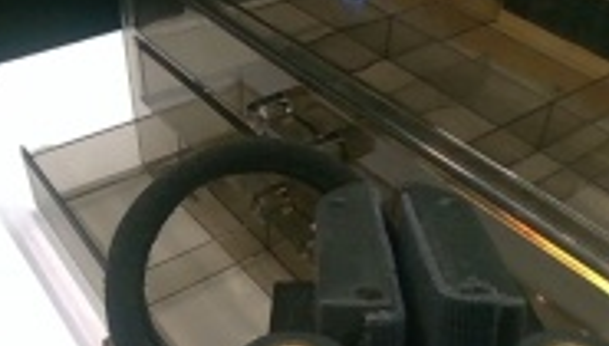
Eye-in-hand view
In this image, the depth of point (x=367, y=143) is roughly 192 millimetres.
Point (x=353, y=314) sits 68 millimetres from the camera.
Measured from the camera, point (x=110, y=57) is 413 millimetres away.
